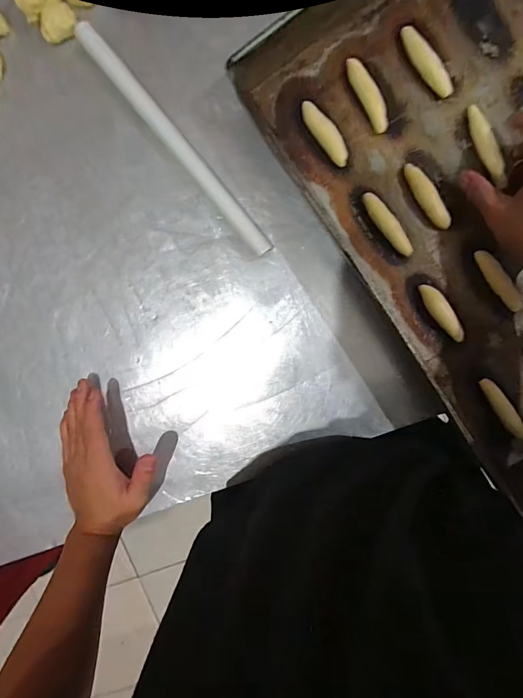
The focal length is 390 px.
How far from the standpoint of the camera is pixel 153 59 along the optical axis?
392 millimetres

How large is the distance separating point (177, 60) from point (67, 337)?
0.32m

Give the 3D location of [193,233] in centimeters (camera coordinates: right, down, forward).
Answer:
(-7.3, -12.4, 41.7)

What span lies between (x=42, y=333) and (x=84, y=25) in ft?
1.03

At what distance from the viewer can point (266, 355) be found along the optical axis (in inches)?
17.05

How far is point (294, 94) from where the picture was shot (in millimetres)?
388

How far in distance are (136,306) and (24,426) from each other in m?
0.20

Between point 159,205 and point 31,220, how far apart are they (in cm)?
14.4

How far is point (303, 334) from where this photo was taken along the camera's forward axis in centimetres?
42.4

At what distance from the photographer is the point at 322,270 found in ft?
1.36

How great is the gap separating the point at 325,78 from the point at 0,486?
0.58 metres

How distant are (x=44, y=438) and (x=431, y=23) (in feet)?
1.96

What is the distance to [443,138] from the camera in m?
0.39

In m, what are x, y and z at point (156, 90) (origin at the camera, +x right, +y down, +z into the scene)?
(-0.107, -0.263, 0.394)

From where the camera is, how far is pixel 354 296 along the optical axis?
0.42 meters

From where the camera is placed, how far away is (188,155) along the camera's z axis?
15.44 inches

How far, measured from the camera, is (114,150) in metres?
0.41

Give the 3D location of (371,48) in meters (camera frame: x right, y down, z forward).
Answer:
(0.109, -0.300, 0.386)
